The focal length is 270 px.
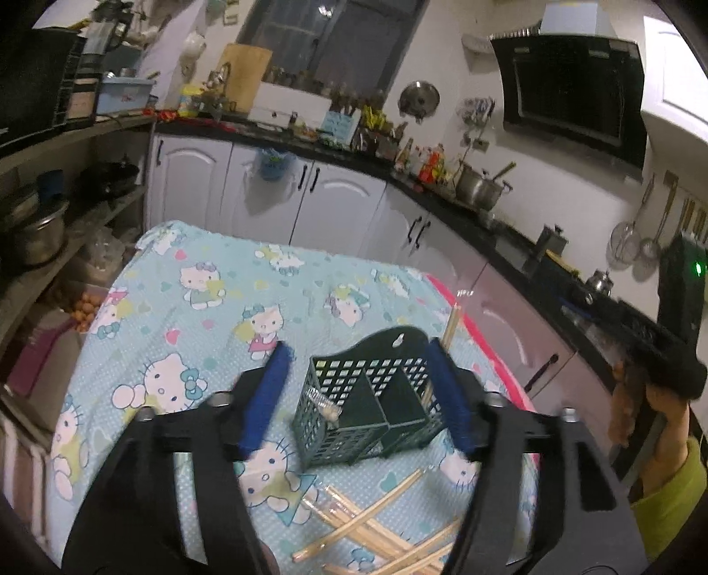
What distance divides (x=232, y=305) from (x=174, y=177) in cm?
108.8

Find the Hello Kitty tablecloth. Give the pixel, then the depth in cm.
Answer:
(212,310), 39.6 cm

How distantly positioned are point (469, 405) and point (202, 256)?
1.793ft

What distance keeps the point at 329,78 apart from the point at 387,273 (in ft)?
5.28

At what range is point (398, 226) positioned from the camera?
1267 mm

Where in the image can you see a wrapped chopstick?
[323,405]

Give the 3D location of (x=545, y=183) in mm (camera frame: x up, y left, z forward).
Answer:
(494, -966, 1058)

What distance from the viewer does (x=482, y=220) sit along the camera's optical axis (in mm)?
941

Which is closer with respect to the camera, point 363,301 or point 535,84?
point 363,301

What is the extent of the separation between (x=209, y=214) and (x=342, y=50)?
145.9cm

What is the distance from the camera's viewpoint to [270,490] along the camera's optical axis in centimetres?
21.1

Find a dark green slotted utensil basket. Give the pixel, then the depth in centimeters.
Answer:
(369,409), 25.2 centimeters

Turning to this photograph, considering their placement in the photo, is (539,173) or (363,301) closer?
(363,301)

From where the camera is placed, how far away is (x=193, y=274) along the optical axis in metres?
0.44

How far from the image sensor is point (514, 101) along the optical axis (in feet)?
3.45

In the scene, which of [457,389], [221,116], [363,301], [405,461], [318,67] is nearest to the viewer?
[457,389]

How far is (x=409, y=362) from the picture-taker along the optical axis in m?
0.30

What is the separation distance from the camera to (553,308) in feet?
1.73

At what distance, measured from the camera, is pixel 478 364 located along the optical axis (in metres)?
0.52

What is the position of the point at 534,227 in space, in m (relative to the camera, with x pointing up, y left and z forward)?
(0.272, -0.898, 1.120)
